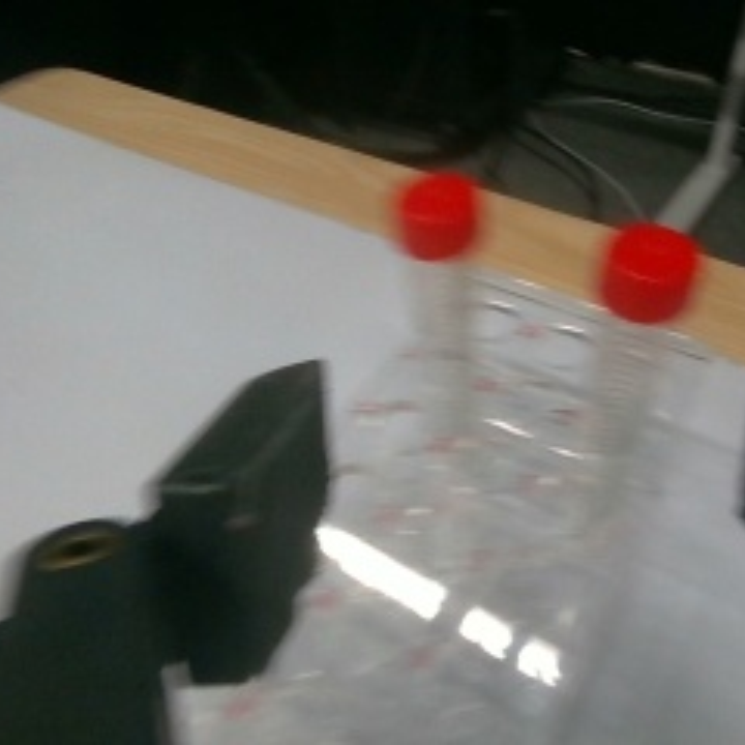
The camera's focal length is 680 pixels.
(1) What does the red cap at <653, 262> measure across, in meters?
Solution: 0.017
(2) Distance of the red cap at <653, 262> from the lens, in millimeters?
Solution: 132
